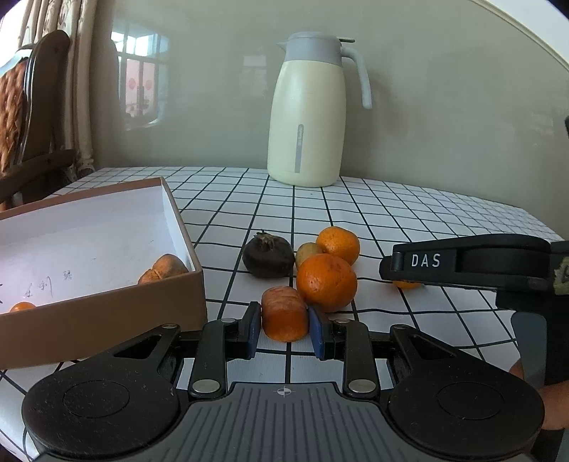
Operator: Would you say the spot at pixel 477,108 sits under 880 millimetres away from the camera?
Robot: yes
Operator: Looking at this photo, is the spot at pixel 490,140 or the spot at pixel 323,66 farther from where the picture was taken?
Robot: the spot at pixel 490,140
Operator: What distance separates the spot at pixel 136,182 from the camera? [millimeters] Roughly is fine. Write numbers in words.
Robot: two hundred seventy-eight millimetres
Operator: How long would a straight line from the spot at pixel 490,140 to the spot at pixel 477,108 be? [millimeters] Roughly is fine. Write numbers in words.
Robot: ninety millimetres
